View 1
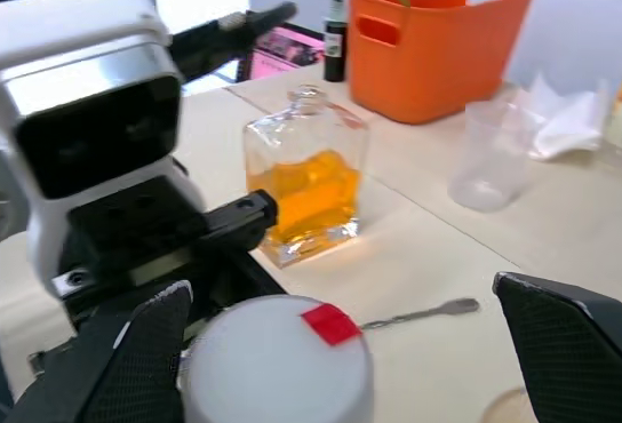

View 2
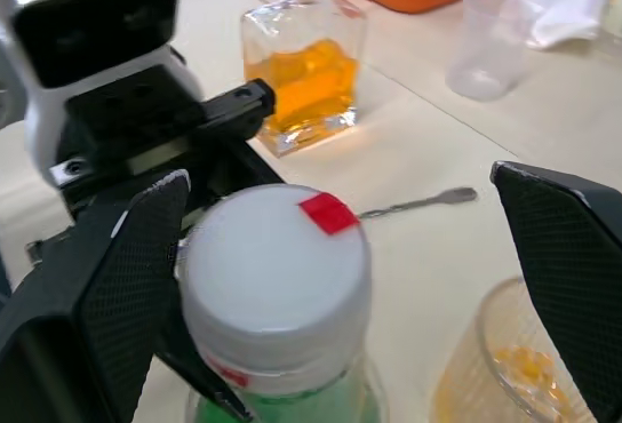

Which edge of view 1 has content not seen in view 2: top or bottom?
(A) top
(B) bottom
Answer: A
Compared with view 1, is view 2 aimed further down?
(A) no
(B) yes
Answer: B
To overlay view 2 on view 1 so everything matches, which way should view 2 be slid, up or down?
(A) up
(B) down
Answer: B
